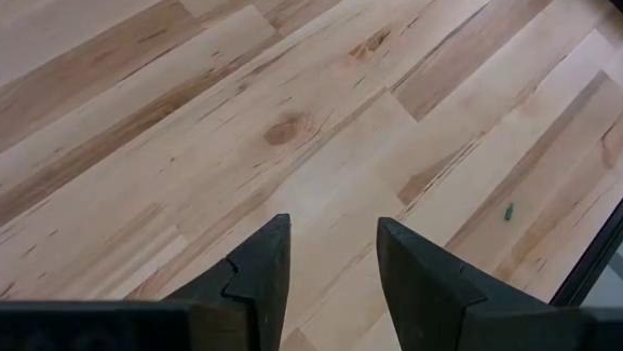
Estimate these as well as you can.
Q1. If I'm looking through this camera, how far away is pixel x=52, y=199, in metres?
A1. 0.235

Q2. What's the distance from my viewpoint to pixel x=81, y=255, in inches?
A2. 9.1

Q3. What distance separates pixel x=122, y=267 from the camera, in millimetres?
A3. 234

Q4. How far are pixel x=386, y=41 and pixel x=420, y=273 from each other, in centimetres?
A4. 29.5

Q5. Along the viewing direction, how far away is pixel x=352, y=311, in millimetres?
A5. 258

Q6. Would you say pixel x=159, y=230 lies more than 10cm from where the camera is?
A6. yep

